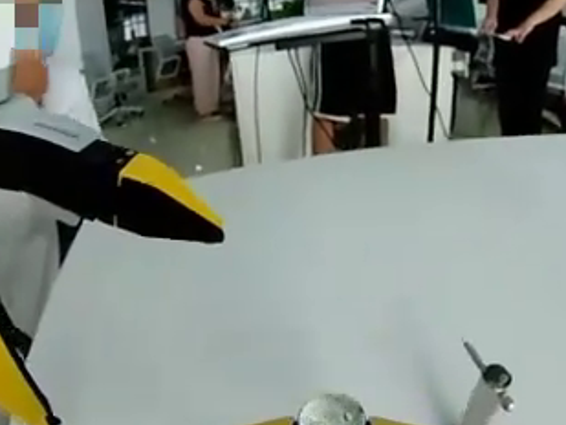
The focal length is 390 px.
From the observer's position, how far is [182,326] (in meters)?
0.253

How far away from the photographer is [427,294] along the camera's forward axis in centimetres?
25.8

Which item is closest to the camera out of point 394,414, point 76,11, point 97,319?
point 394,414

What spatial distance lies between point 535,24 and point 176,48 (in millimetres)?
3915

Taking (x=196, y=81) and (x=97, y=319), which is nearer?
(x=97, y=319)

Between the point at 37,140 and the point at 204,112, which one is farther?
the point at 204,112

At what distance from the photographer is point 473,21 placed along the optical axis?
4.765ft

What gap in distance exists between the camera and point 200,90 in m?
3.464

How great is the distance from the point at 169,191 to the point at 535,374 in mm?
223

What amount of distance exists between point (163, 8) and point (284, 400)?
531.5 centimetres

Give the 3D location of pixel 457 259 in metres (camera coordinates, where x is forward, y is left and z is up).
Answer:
(0.289, -0.140, -0.036)

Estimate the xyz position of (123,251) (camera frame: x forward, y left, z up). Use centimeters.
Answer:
(34.5, 15.1, -3.5)

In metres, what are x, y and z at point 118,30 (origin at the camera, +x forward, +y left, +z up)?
(4.365, 2.178, 2.418)

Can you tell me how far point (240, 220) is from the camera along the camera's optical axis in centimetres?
37.4

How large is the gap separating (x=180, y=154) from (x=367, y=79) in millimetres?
2274

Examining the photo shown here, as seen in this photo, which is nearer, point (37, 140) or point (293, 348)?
point (37, 140)

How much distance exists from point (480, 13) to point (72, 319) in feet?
6.066

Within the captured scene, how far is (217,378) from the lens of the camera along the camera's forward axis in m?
0.213

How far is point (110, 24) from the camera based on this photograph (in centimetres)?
429.9

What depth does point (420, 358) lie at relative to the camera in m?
0.209

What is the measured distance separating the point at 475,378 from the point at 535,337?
0.059 metres

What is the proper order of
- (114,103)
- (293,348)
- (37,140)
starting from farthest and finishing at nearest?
(114,103) > (293,348) > (37,140)

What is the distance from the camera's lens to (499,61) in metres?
1.808
